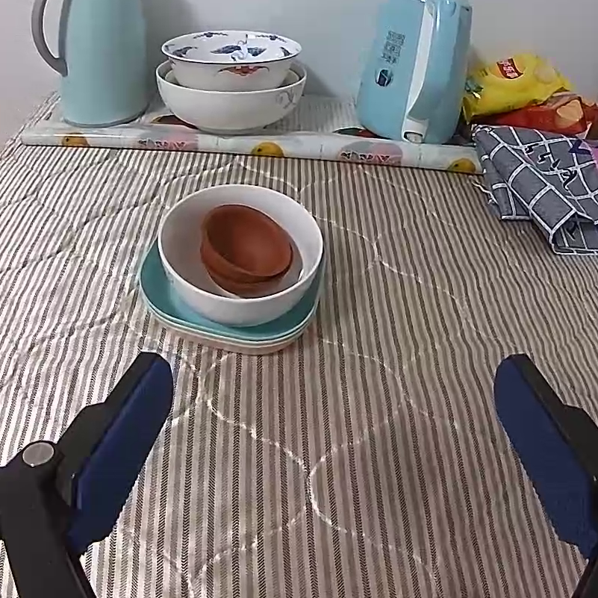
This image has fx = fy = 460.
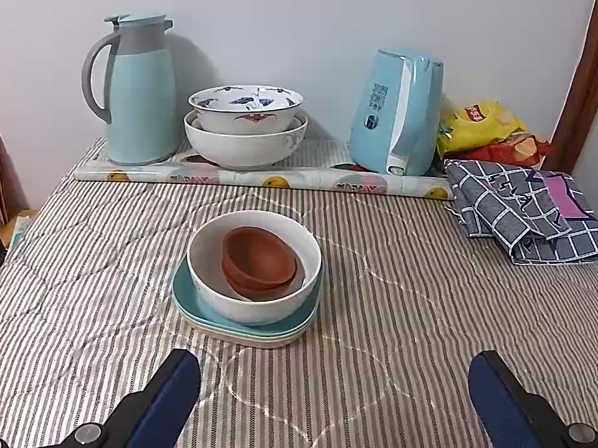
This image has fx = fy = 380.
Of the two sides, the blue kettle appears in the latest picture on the right.
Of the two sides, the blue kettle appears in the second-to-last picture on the left.
